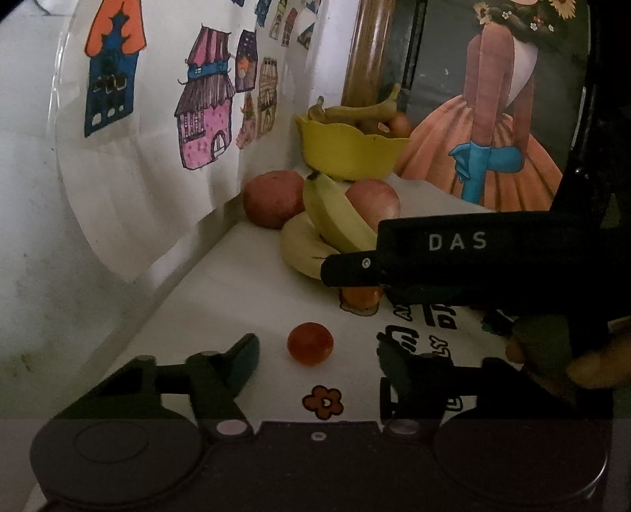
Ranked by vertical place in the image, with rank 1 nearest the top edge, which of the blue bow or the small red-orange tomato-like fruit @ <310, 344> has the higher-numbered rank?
the small red-orange tomato-like fruit
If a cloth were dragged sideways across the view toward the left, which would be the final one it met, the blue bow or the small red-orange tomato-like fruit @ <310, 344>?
the small red-orange tomato-like fruit
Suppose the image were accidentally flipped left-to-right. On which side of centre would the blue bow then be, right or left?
left
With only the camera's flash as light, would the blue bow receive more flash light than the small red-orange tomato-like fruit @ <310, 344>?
no
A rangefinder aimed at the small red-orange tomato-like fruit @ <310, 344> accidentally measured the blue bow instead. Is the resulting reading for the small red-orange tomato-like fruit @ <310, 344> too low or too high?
too high
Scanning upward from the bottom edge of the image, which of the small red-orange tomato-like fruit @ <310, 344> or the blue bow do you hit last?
the blue bow
